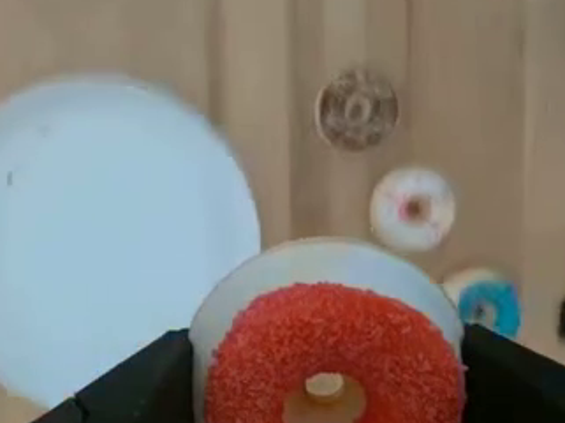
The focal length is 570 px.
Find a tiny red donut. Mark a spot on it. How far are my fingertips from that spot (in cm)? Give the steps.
Where the fingertips would meet: at (317, 339), depth ≈ 11.0 cm
Tiny red donut: at (324, 328), depth ≈ 8.4 cm
Ahead = object depth - fingertip depth = 8.4 - 11.0 = -2.6 cm
Right of the fingertips ≈ -0.1 cm
Down from the fingertips ≈ -0.6 cm
Distance = sqrt(ahead^2 + right^2 + down^2) = sqrt((-2.6)^2 + (-0.1)^2 + (-0.6)^2) = 2.7 cm
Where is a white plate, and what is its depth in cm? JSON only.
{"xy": [94, 226], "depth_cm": 34.5}
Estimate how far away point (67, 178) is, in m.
0.342
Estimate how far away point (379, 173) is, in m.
0.340
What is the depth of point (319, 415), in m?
0.090
